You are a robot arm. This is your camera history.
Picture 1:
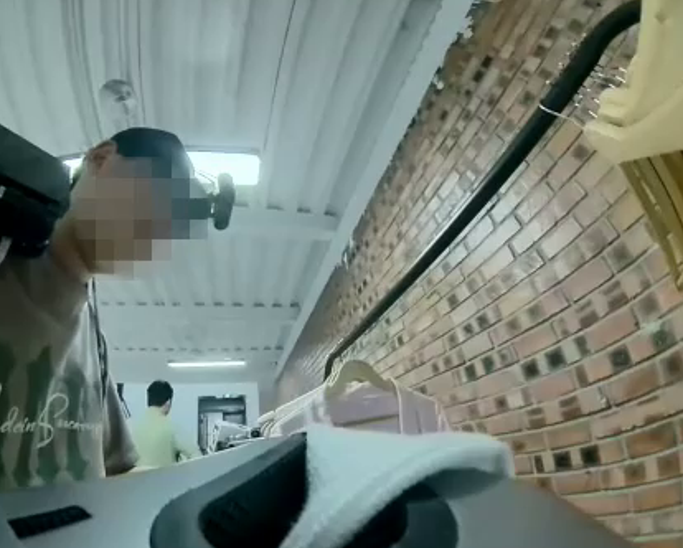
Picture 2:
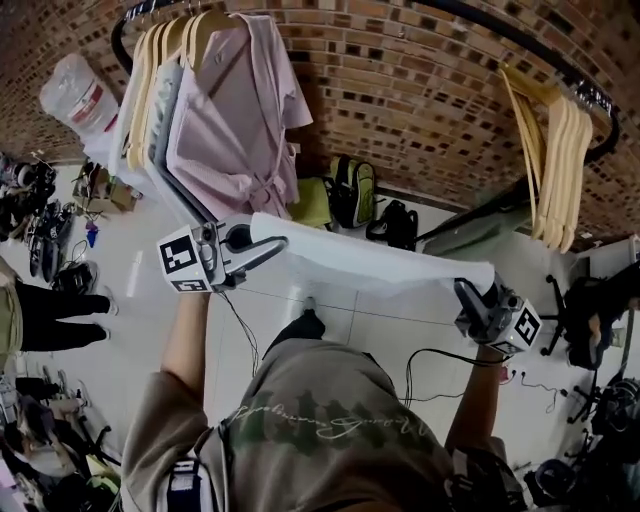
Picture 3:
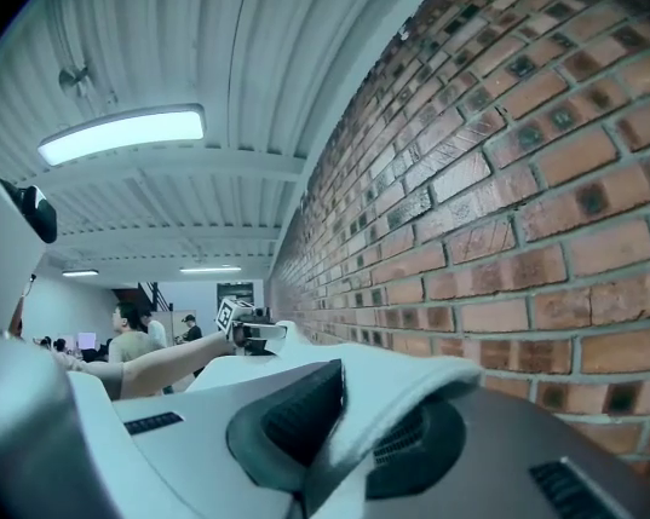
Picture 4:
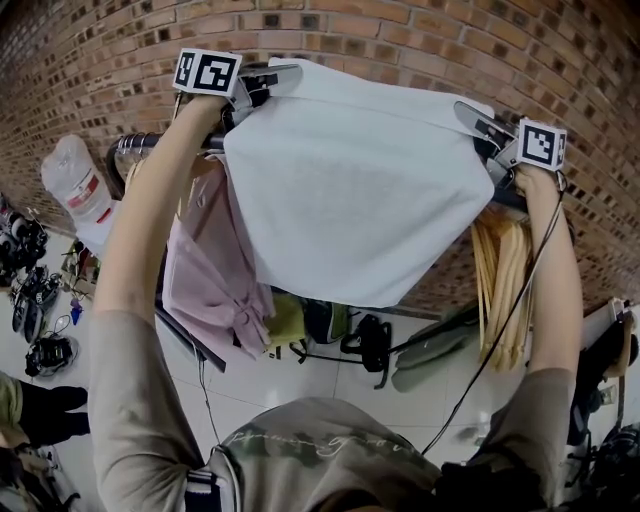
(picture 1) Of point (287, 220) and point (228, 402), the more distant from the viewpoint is point (228, 402).
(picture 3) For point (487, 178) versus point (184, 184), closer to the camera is point (487, 178).
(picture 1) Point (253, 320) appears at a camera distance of 2.92 m.
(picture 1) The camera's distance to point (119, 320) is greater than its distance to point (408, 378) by 1.40 m.
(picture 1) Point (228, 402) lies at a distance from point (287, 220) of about 3.53 m.
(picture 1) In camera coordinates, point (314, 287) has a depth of 2.36 m.
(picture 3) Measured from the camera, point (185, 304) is 4.30 m away.
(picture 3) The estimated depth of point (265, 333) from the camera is 0.35 m.
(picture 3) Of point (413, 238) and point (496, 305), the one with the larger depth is point (413, 238).
